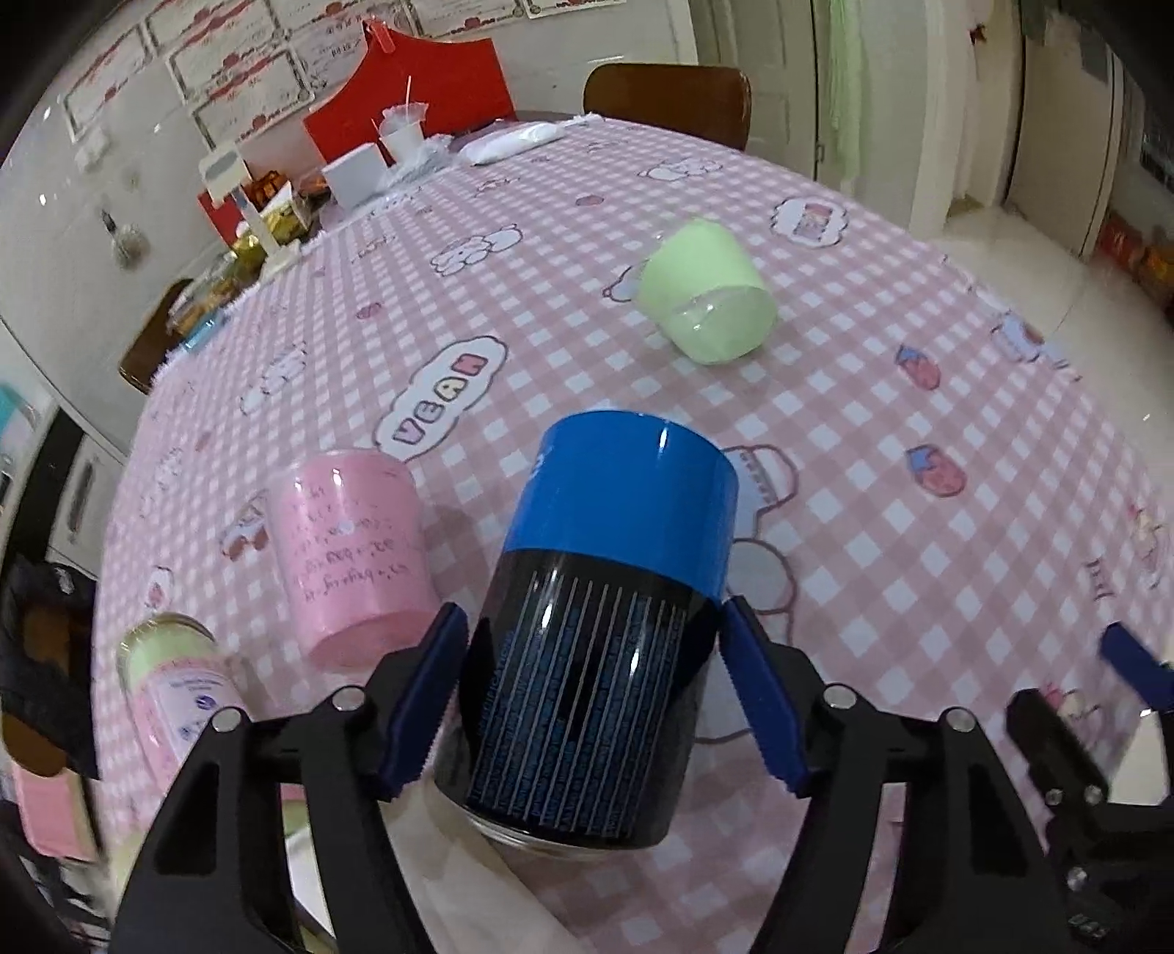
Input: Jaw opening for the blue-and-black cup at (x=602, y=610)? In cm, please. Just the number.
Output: 5.6
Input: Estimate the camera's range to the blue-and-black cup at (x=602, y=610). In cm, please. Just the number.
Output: 9.5
